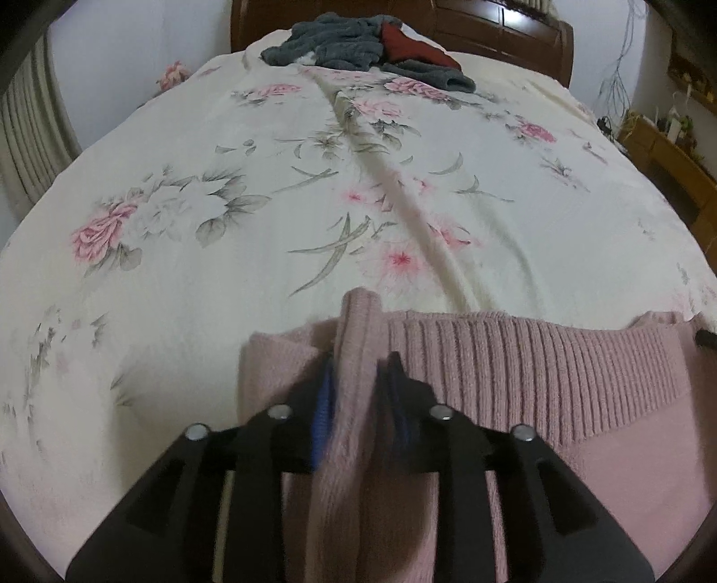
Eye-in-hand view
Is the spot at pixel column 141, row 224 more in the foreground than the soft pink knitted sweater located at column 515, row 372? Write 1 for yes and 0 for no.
0

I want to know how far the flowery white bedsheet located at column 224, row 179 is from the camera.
About 0.230 metres

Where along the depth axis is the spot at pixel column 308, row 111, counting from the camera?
About 0.327 metres

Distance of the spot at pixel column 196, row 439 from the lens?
About 0.062 metres

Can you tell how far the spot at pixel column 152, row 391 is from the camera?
About 0.112 metres

